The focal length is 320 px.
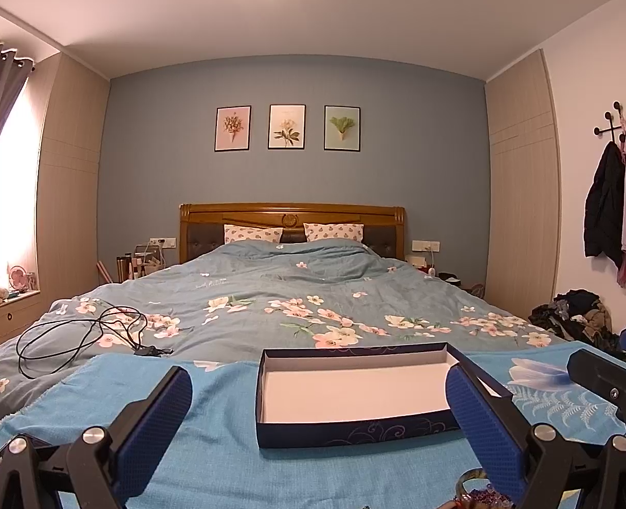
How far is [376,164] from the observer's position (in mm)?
2506

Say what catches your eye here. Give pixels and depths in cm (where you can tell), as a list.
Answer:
- black cable [78,338]
- shallow dark-blue box [356,433]: 27.4 cm

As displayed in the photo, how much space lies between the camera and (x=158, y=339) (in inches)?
30.83

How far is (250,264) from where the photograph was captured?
1851 mm

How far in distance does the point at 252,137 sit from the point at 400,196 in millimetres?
1313

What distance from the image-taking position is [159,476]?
0.666 feet

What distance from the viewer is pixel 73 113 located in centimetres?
190.7

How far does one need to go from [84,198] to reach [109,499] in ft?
9.924

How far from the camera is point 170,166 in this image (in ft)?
8.080

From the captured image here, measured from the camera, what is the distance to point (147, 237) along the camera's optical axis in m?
2.511

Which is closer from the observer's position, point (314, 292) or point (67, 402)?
point (67, 402)

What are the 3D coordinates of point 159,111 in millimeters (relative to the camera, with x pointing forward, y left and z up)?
(2409, 1375, 1307)

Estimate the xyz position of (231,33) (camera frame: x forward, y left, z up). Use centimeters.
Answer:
(198.5, 64.4, 175.3)

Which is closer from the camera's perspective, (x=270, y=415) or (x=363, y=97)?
(x=270, y=415)

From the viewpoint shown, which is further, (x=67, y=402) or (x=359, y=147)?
(x=359, y=147)

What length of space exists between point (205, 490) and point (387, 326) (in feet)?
2.761

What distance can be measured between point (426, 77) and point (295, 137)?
4.426 ft

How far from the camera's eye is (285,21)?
1.872 metres
